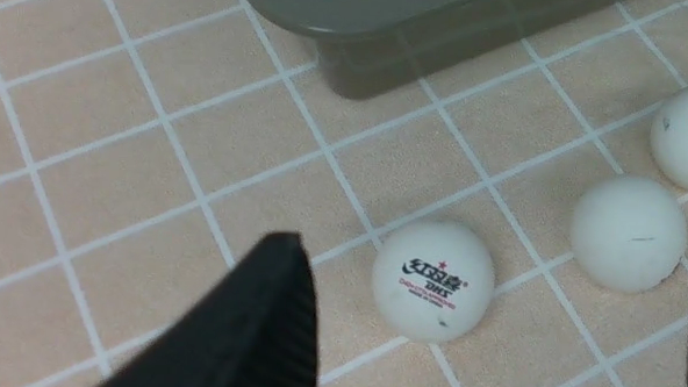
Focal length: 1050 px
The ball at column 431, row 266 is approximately 0.038 meters in width.
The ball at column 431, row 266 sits 0.318 meters from the camera.
